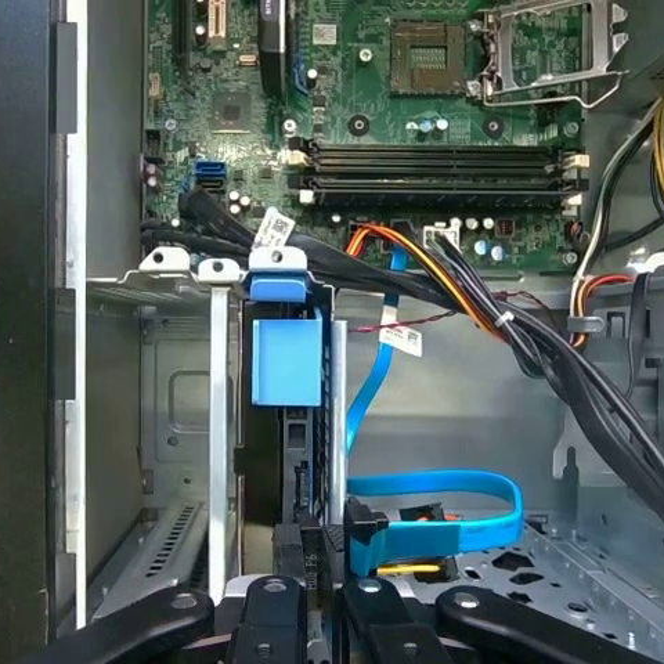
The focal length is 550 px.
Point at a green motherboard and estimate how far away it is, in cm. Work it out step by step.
Position in the image: (356, 90)
Edge pixels: (147, 136), (580, 136)
Size in pixels = 580 - 147 = 433 px
True size: about 24.0 cm
Distance = focal length * true size / size in pixels = 550 * 24.0 / 433 = 30.5 cm
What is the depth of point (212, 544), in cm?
17.1
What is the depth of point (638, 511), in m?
0.266
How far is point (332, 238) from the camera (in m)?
0.305
